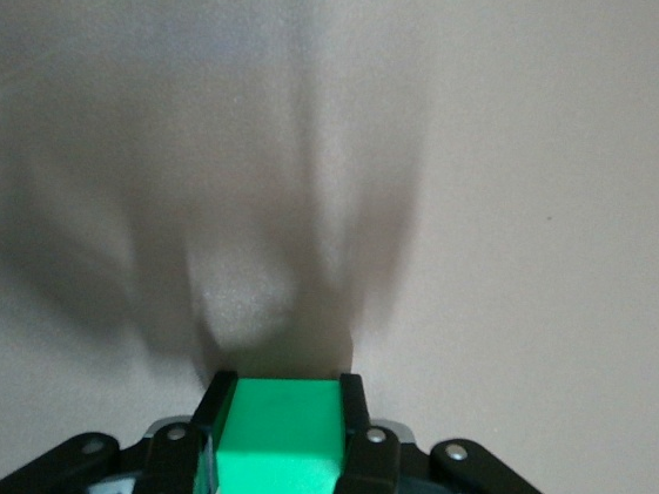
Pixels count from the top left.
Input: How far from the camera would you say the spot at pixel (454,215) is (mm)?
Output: 158 millimetres.
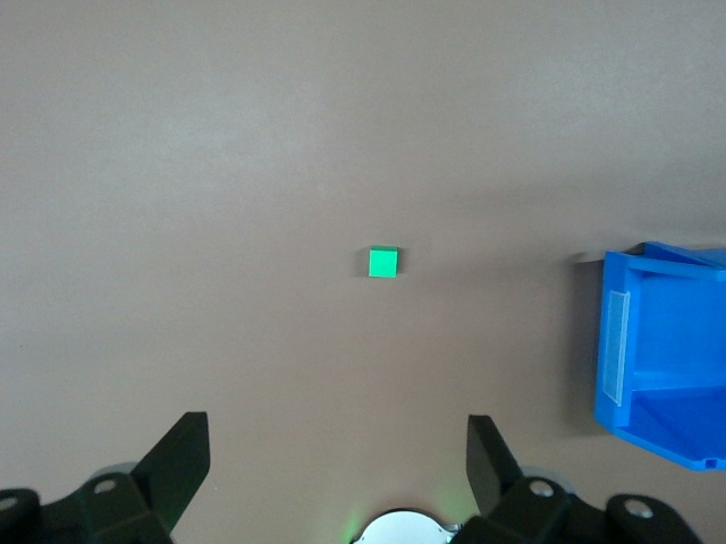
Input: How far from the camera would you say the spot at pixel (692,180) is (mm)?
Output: 569 millimetres.
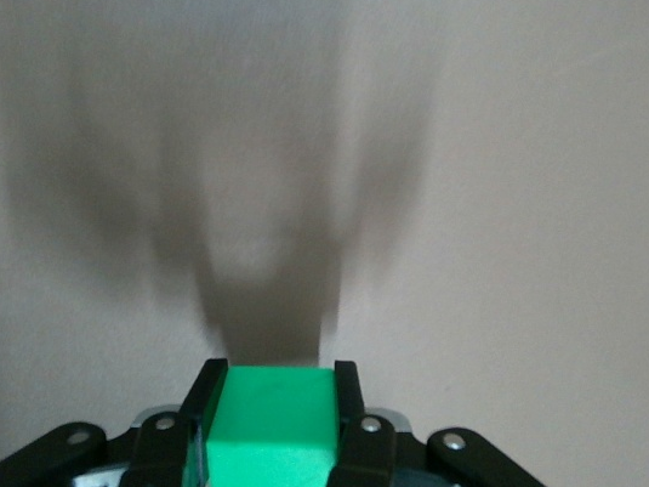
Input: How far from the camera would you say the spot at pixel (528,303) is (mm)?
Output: 197 millimetres.
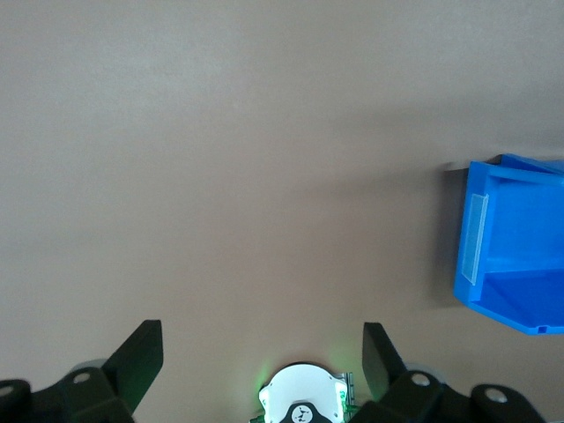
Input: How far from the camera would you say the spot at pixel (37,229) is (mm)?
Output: 587 millimetres.
